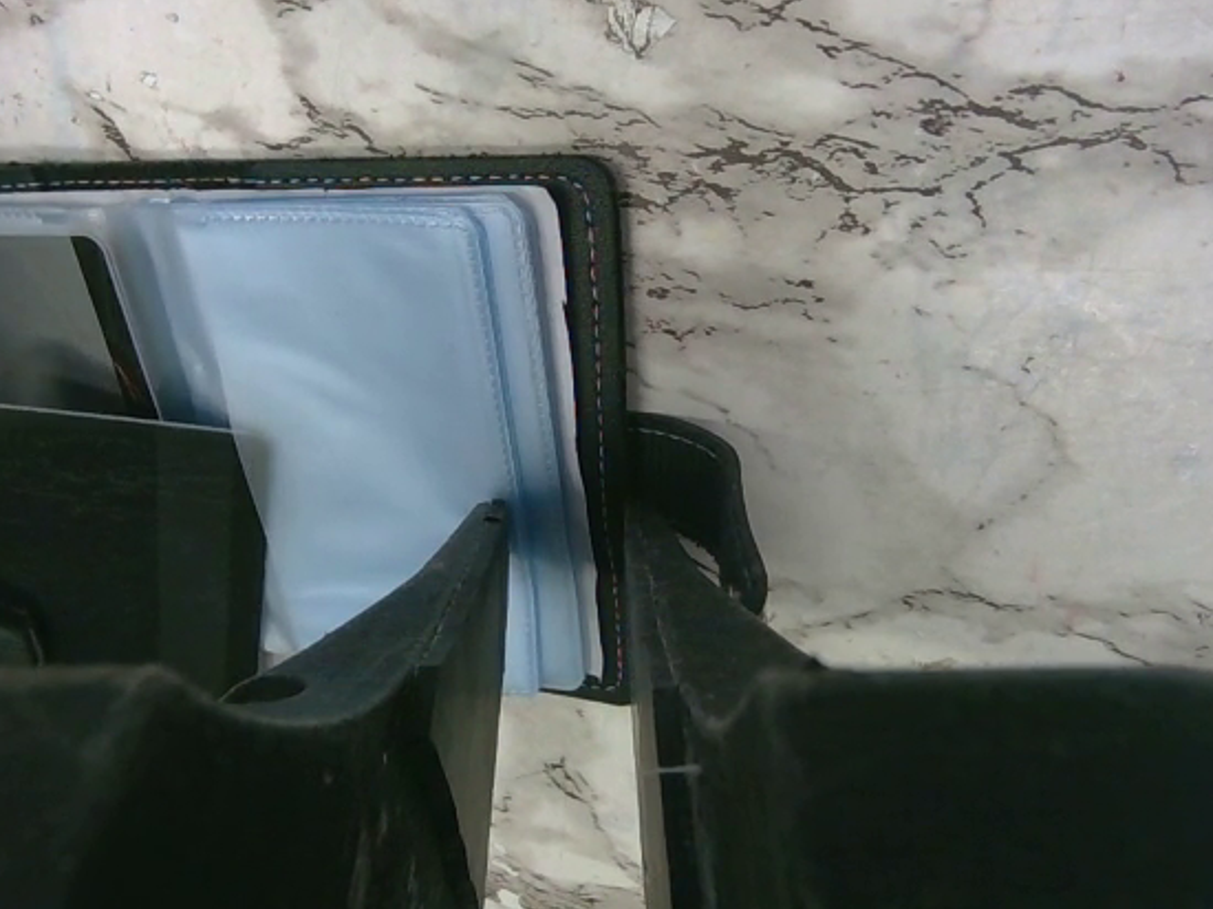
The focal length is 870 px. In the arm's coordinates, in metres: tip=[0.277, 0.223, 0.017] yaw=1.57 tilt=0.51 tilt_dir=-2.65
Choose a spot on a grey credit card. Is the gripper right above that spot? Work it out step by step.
Grey credit card: at (5, 318)
Going straight down, the gripper lands at: (572, 521)
Gap right in the picture ≈ -0.102 m
Gap up in the picture ≈ 0.033 m
Picture right, in the arm's axes = (cos(yaw), sin(yaw)) = (cos(1.57), sin(1.57)) = (0.001, 1.000)
Picture up, in the arm's axes = (-sin(yaw), cos(yaw)) = (-1.000, 0.001)
Move = gap right · picture right + gap up · picture up = -0.102 · (0.001, 1.000) + 0.033 · (-1.000, 0.001) = (-0.033, -0.102) m
Goal = tip + move = (0.277, 0.223) + (-0.033, -0.102) = (0.244, 0.121) m
Length of the move = √((-0.033)² + (-0.102)²) = 0.107 m
Lined up (within 0.02 m)? 0.107 ≥ 0.02, so no
